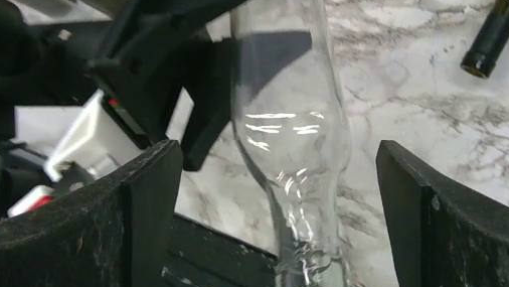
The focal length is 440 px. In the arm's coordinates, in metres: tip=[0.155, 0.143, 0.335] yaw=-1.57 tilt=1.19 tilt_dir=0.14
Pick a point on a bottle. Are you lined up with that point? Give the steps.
Bottle: pixel (286, 92)
Where the gripper would land if lowered vertically: (335, 172)
Error right in the picture ≈ -0.023 m
Error up in the picture ≈ 0.042 m
Picture right, in the arm's axes = (cos(yaw), sin(yaw)) = (cos(-1.57), sin(-1.57)) = (0.001, -1.000)
Picture up, in the arm's axes = (-sin(yaw), cos(yaw)) = (1.000, 0.001)
Move = error right × picture right + error up × picture up = -0.023 × (0.001, -1.000) + 0.042 × (1.000, 0.001) = (0.042, 0.023) m
New position = tip + move = (0.155, 0.143) + (0.042, 0.023) = (0.197, 0.166) m
Distance to move = √(0.042² + 0.023²) = 0.048 m
Lined up (within 0.02 m)? 0.048 ≥ 0.02, so no
